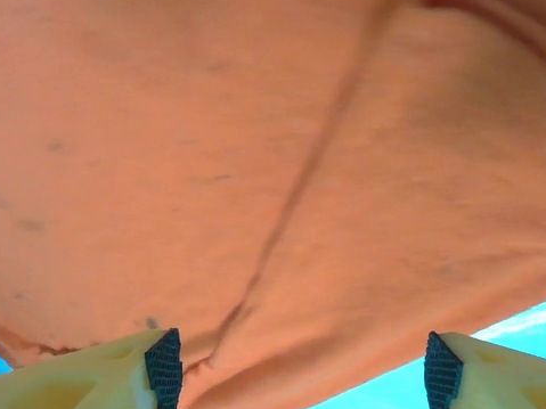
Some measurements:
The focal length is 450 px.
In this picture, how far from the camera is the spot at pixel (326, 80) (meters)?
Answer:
0.119 meters
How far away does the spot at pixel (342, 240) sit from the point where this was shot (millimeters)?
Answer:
161 millimeters
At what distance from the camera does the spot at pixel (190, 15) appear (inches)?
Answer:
4.9 inches
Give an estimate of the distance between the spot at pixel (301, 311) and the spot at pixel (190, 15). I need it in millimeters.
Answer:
137 millimeters
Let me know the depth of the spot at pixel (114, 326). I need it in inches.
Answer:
13.3 inches
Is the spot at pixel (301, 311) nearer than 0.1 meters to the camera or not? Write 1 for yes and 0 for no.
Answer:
0
